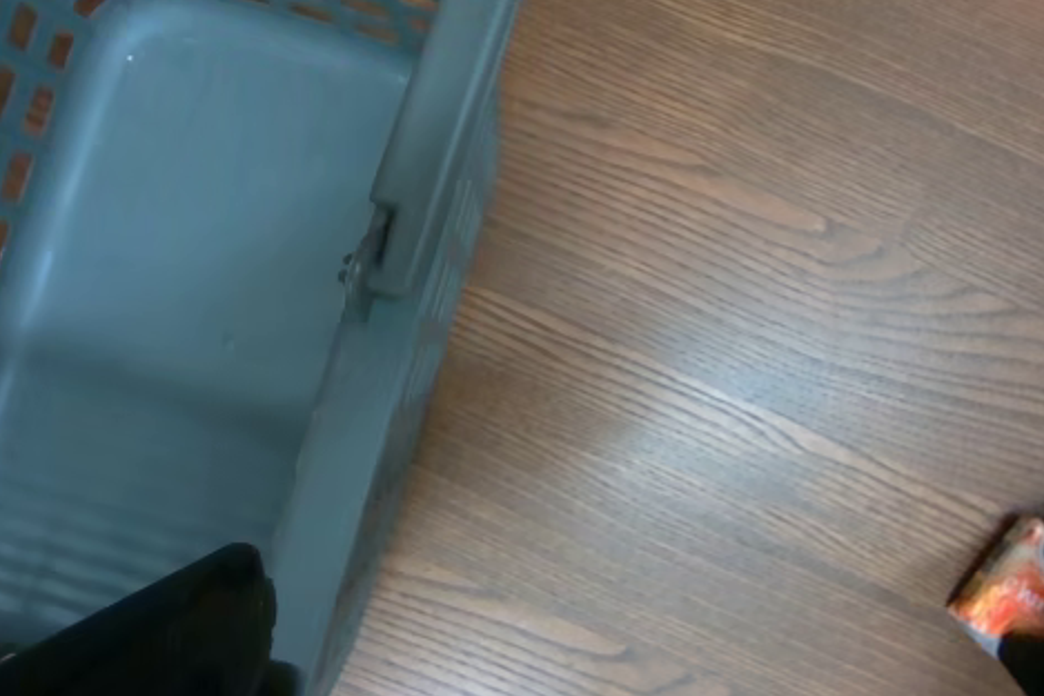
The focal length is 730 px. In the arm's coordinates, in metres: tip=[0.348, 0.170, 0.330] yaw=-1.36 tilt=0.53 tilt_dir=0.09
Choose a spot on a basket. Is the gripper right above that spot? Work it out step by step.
Basket: pixel (208, 94)
Going straight down, the gripper lands at: (585, 426)
Gap right in the image ≈ -0.218 m
Gap up in the image ≈ 0.187 m
Image right, in the arm's axes = (cos(yaw), sin(yaw)) = (cos(-1.36), sin(-1.36)) = (0.209, -0.978)
Image up, in the arm's axes = (-sin(yaw), cos(yaw)) = (0.978, 0.209)
Move = gap right · image right + gap up · image up = -0.218 · (0.209, -0.978) + 0.187 · (0.978, 0.209) = (0.137, 0.252) m
Goal = tip + move = (0.348, 0.170) + (0.137, 0.252) = (0.485, 0.422) m
Length of the move = √(0.137² + 0.252²) = 0.287 m
Lined up (within 0.02 m)? 0.287 ≥ 0.02, so no
